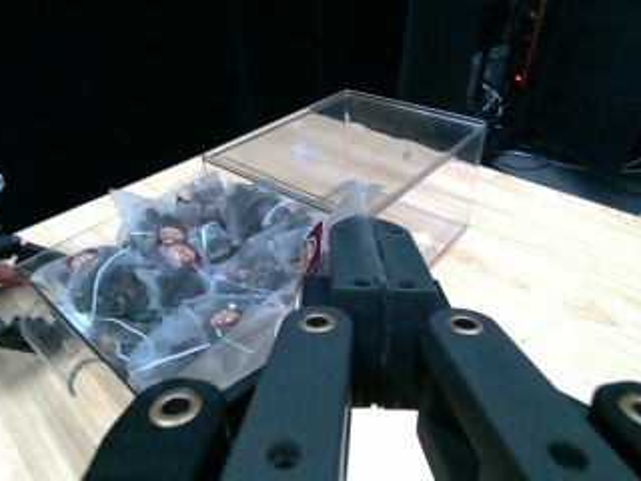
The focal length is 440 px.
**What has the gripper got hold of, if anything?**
a tea bag

**The surface at (345, 255) is how far from the box at (427, 171), in centimeters? Just the number.**
23.2

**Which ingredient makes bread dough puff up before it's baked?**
yeast

**Of the two, the surface at (185, 53) and the surface at (345, 255), which one is farther back?**
surface at (185, 53)

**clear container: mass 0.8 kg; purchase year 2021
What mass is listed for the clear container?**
0.8 kg

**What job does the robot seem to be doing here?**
picking up small sachets

**distance from camera to the box at (427, 171), in centimeters? Just the number.**
30.9

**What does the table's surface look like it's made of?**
light-coloured wood

